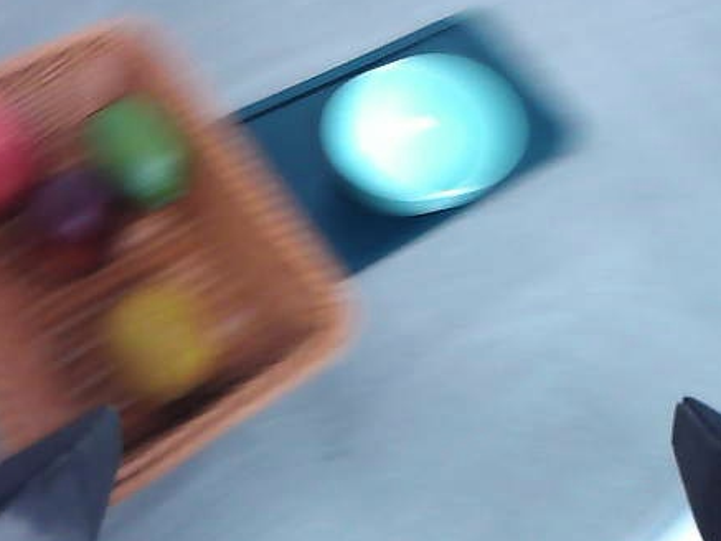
For the fingertips to be even with the wicker basket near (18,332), the arm must advance 30.5cm.
Relative to the gripper, the wicker basket is on the left.
